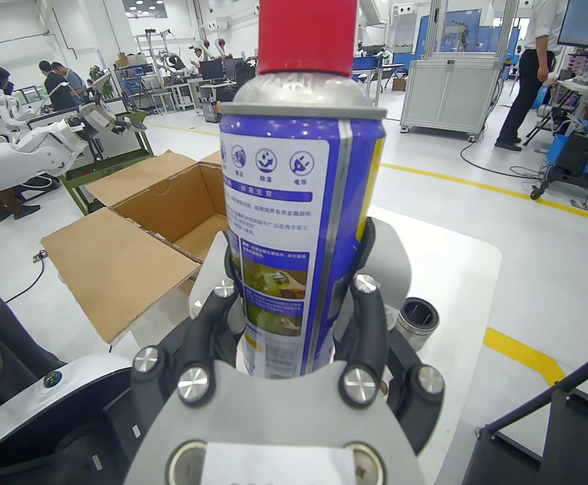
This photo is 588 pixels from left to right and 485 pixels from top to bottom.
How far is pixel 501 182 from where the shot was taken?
1.809m

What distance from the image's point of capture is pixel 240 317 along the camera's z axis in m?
0.100

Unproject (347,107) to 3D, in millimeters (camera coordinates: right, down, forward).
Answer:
(18, -39, 64)

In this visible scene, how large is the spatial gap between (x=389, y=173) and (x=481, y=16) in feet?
11.236

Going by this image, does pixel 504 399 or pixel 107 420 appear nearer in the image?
pixel 107 420

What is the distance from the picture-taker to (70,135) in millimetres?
469

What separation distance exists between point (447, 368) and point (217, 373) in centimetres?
36.7

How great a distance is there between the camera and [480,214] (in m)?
1.514

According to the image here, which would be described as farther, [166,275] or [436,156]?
[436,156]

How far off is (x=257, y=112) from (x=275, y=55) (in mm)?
23

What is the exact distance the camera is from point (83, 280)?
0.865 ft

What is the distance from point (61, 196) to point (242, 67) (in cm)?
329.7

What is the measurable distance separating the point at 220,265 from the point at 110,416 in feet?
2.714

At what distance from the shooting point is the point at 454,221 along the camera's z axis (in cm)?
148.3

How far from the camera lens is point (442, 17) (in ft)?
7.523

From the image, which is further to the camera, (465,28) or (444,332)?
(465,28)

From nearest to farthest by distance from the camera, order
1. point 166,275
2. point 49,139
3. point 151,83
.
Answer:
point 166,275, point 49,139, point 151,83

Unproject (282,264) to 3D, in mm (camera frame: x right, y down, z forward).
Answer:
(-1, 11, 86)

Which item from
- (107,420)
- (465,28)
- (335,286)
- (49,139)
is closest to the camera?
(335,286)

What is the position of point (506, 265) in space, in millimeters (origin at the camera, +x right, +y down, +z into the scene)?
(1242, 163, 1139)

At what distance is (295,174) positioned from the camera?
7.0cm

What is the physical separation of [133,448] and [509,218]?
2.279 metres

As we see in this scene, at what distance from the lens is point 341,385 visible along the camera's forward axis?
0.187 feet
